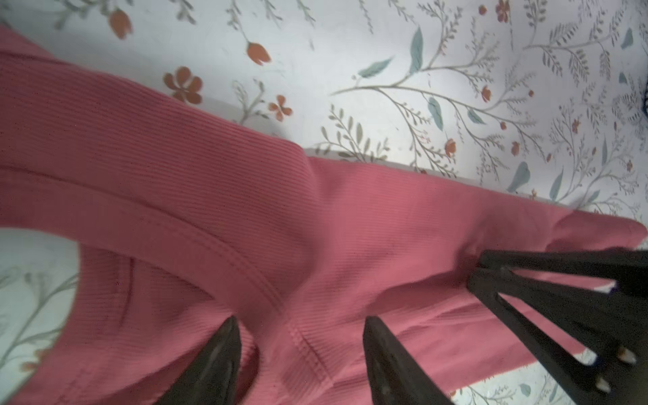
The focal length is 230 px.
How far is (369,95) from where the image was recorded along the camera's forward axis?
0.136 metres

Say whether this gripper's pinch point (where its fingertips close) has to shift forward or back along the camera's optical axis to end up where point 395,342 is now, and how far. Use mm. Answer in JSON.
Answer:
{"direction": "back", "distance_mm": 19}

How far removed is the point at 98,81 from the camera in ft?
0.272

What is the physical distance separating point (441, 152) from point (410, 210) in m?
0.051

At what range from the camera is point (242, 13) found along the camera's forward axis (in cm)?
10.7

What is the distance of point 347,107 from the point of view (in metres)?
0.131

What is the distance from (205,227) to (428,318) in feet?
0.479

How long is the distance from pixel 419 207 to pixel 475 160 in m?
0.072

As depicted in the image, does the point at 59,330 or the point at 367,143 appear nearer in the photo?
the point at 59,330

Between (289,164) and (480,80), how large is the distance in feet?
0.552

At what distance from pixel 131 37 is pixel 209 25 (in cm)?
3.2

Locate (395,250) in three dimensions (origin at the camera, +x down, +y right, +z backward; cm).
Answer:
(2.9, 5.6, -14.3)

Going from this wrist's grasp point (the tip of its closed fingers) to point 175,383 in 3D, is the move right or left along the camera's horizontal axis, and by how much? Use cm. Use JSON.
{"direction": "left", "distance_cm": 3.5}

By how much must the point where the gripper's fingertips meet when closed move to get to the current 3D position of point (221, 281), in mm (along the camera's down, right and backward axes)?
(-16, -38, -10)

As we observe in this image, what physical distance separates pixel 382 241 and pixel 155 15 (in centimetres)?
15.3

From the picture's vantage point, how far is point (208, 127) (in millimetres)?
96

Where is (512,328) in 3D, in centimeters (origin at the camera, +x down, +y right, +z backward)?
(7.1, 12.2, -13.4)

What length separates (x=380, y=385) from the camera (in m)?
0.080

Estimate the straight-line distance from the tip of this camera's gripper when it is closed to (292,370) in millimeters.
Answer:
44

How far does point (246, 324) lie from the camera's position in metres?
0.109

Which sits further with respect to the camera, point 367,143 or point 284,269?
point 367,143

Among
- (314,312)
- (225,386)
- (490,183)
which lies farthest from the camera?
(490,183)

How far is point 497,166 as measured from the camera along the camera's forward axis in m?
0.186

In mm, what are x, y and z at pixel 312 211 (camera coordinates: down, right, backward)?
(5, 3, -114)

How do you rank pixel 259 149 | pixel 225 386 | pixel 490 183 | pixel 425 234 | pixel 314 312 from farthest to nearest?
pixel 490 183
pixel 425 234
pixel 314 312
pixel 259 149
pixel 225 386

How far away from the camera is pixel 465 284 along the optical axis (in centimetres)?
16.4

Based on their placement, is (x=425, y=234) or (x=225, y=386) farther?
(x=425, y=234)
